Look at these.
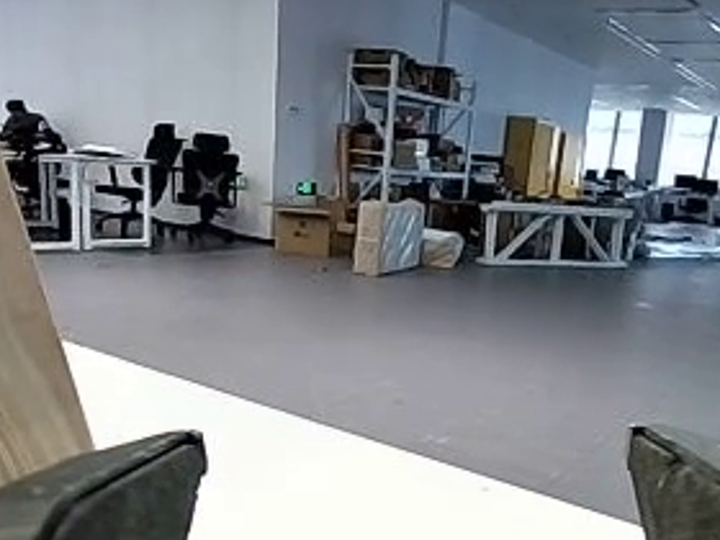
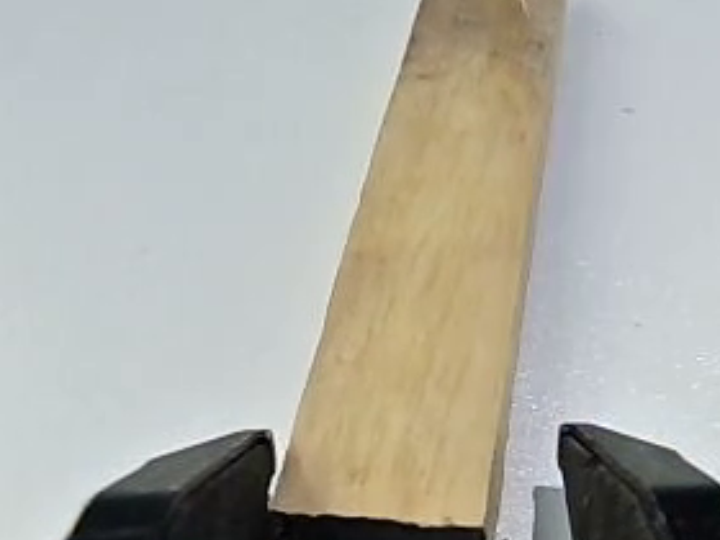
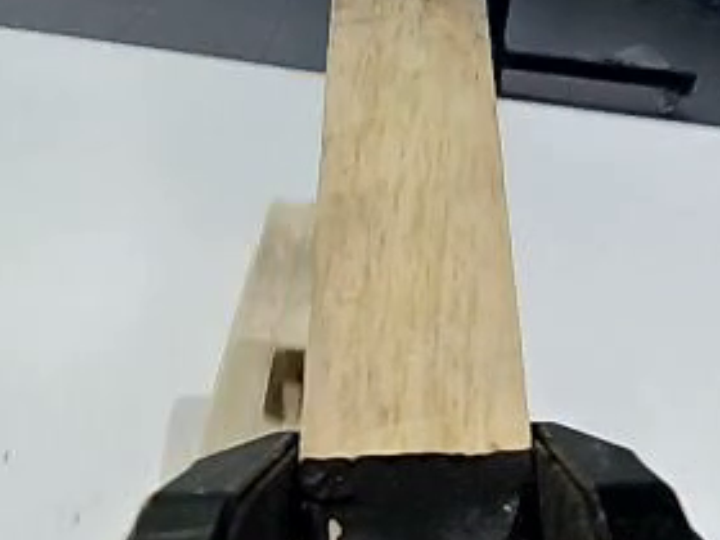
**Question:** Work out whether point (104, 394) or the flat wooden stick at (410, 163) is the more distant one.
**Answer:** point (104, 394)

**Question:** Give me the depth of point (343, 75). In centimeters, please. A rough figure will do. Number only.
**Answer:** 15

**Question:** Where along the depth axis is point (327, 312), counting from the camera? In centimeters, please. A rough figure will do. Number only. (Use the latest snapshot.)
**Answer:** 11

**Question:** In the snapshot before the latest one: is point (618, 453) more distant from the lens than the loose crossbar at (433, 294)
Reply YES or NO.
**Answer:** NO

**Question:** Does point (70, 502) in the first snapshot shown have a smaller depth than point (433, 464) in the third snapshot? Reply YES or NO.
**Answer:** YES

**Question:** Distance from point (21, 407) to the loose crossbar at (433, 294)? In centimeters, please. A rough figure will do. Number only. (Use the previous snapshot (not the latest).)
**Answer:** 7

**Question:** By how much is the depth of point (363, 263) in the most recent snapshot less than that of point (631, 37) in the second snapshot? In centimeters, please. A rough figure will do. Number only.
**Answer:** 4

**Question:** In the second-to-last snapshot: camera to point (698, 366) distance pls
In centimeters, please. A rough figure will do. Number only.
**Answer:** 12

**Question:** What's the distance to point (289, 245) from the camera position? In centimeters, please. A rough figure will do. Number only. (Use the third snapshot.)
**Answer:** 26

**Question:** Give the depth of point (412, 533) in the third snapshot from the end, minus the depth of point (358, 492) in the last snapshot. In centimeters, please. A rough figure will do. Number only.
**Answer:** 37

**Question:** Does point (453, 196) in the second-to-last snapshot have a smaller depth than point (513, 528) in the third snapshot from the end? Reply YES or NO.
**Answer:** YES

